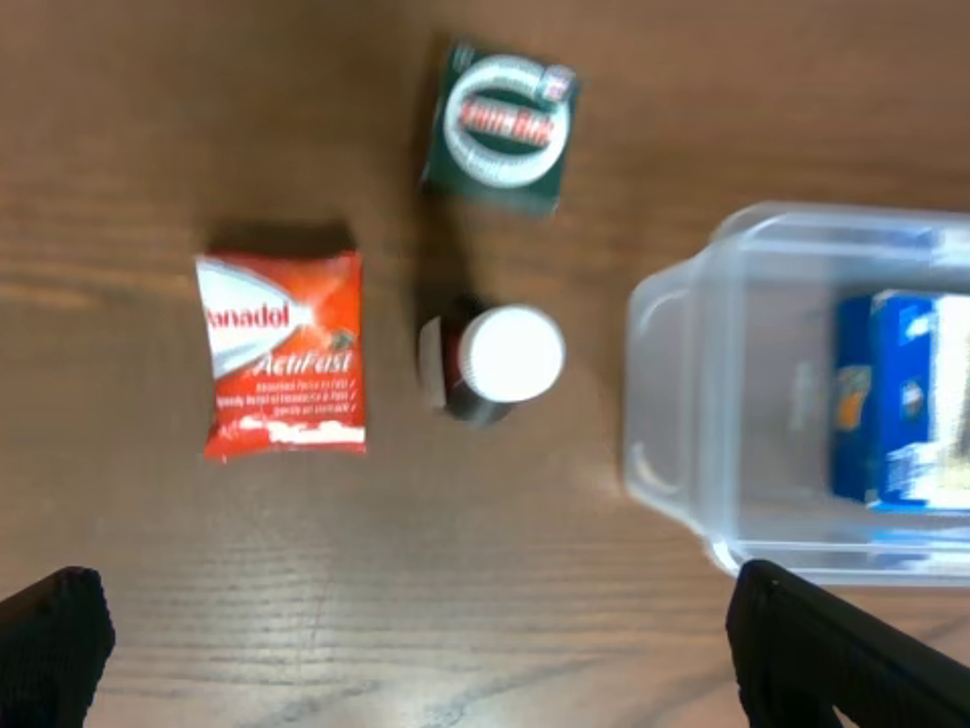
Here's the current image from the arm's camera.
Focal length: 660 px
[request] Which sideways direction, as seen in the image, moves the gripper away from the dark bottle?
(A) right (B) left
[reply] B
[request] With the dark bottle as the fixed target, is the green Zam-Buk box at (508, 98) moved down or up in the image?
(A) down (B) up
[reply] A
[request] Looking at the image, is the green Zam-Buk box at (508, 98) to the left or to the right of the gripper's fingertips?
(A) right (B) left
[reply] A
